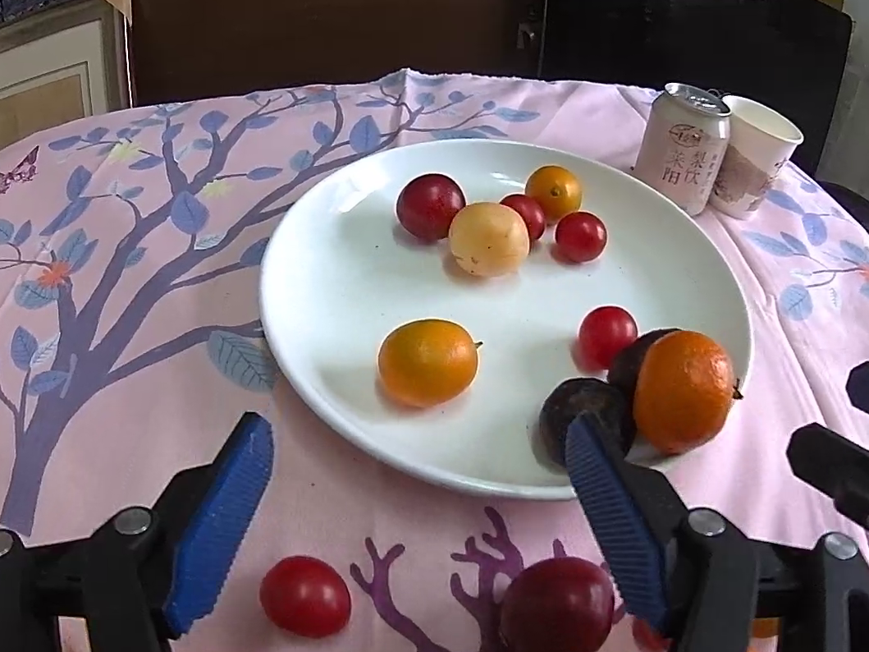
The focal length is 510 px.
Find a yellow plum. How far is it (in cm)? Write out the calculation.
Pixel: (487, 240)
Edges: (447, 240), (528, 240)
Span in the image = 528 − 447 = 81 px
Real span ≈ 4.3 cm
Distance from the camera = focal length × real span / span in the image = 510 × 4.3 / 81 = 27.1 cm
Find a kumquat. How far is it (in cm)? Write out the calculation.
Pixel: (428, 363)
Edges: (377, 364), (478, 364)
Span in the image = 478 − 377 = 101 px
Real span ≈ 4.2 cm
Distance from the camera = focal length × real span / span in the image = 510 × 4.2 / 101 = 21.2 cm
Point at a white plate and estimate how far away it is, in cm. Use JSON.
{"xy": [342, 286], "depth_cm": 26.8}
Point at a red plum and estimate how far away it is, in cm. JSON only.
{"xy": [558, 609], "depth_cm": 12.9}
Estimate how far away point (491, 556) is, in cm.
17.4
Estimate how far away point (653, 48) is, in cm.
92.2
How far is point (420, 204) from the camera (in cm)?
27.9
